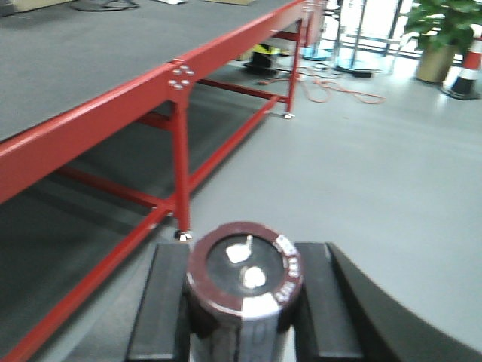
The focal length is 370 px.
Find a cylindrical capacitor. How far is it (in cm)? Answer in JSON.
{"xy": [245, 273], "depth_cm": 9.7}
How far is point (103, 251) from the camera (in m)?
1.60
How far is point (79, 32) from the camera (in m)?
1.29
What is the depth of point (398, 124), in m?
2.43
